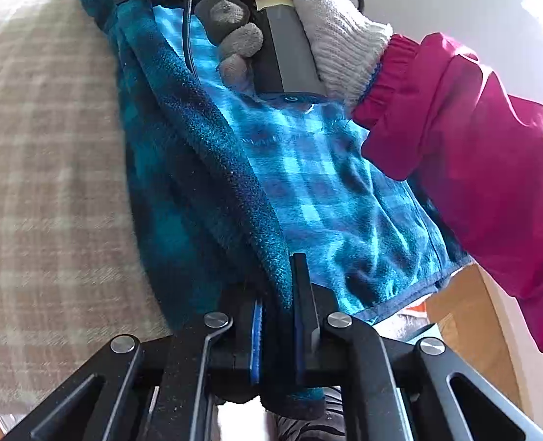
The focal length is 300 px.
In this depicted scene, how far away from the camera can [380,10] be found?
1285 millimetres

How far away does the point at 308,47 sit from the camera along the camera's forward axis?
169 millimetres

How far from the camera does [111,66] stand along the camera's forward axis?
251mm

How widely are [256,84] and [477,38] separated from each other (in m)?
1.38

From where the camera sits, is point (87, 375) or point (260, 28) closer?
point (87, 375)

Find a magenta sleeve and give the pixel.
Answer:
(520, 179)

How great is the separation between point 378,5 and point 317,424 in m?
1.82

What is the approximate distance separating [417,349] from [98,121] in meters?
0.27

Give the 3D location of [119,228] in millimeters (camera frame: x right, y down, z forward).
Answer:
(-107, 7, 196)

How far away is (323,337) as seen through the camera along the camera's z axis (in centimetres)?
7.7

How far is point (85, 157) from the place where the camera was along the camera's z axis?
7.95 inches

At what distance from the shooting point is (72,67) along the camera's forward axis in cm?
22.7

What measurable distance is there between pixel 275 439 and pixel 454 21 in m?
1.62

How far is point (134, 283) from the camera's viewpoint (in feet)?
0.60

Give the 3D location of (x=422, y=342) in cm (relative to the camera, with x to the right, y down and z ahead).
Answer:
(3.9, 3.3, 6.8)

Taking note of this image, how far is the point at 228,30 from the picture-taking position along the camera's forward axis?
0.544 ft

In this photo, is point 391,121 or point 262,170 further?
point 262,170

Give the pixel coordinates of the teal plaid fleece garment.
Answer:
[236, 149]

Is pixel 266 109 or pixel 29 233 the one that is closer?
pixel 29 233
